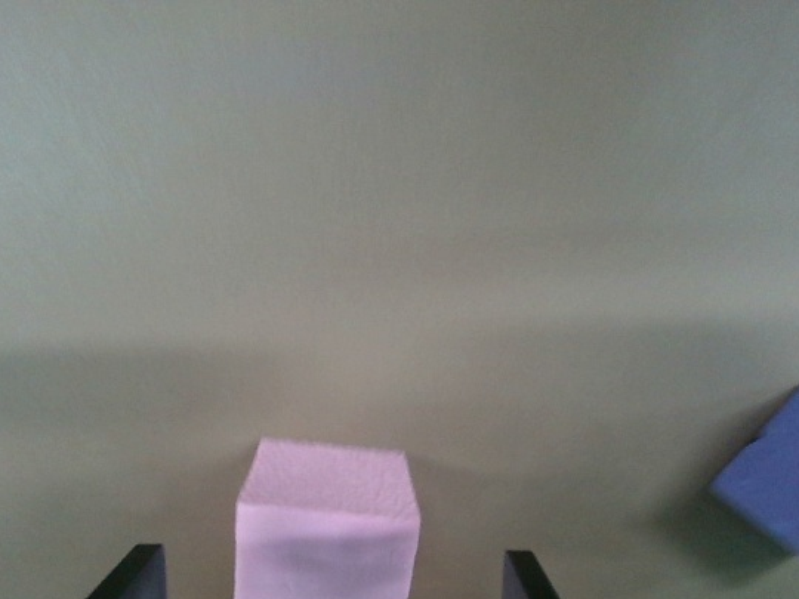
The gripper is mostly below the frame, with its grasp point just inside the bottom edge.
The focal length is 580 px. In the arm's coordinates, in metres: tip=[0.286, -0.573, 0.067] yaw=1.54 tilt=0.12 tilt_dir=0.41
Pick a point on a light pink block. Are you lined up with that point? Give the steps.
Light pink block: pixel (324, 562)
Spot straight below the gripper: (335, 561)
Error right in the image ≈ -0.004 m
Error up in the image ≈ -0.001 m
Image right, in the arm's axes = (cos(yaw), sin(yaw)) = (cos(1.54), sin(1.54)) = (0.031, 1.000)
Image up, in the arm's axes = (-sin(yaw), cos(yaw)) = (-1.000, 0.031)
Move = error right · image right + error up · image up = -0.004 · (0.031, 1.000) + (-0.001) · (-1.000, 0.031) = (0.001, -0.004) m
New position = tip + move = (0.286, -0.573) + (0.001, -0.004) = (0.287, -0.577) m
Length of the move = √(0.001² + (-0.004)²) = 0.004 m
Lined up (within 0.02 m)? 0.004 < 0.02, so yes
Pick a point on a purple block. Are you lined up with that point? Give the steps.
Purple block: pixel (789, 479)
Spot straight below the gripper: (335, 561)
Error right in the image ≈ 0.163 m
Error up in the image ≈ 0.008 m
Image right, in the arm's axes = (cos(yaw), sin(yaw)) = (cos(1.54), sin(1.54)) = (0.031, 1.000)
Image up, in the arm's axes = (-sin(yaw), cos(yaw)) = (-1.000, 0.031)
Move = error right · image right + error up · image up = 0.163 · (0.031, 1.000) + 0.008 · (-1.000, 0.031) = (-0.003, 0.163) m
New position = tip + move = (0.286, -0.573) + (-0.003, 0.163) = (0.283, -0.410) m
Length of the move = √((-0.003)² + 0.163²) = 0.163 m
Lined up (within 0.02 m)? 0.163 ≥ 0.02, so no
